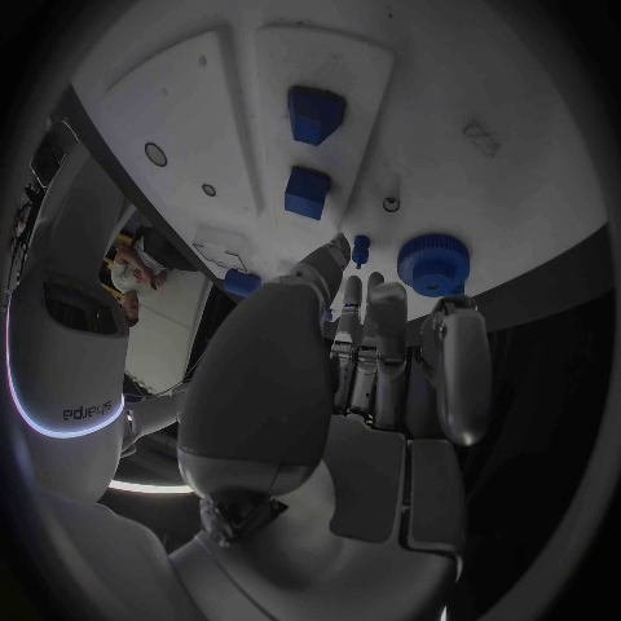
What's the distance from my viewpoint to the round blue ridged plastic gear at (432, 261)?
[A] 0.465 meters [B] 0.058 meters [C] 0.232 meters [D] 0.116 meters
D
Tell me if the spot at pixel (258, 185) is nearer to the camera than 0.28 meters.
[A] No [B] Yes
B
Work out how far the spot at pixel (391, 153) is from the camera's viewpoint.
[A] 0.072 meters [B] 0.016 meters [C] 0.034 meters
A
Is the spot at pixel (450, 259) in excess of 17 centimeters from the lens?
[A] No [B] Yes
A
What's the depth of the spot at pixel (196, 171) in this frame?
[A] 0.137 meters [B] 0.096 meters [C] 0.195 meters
B
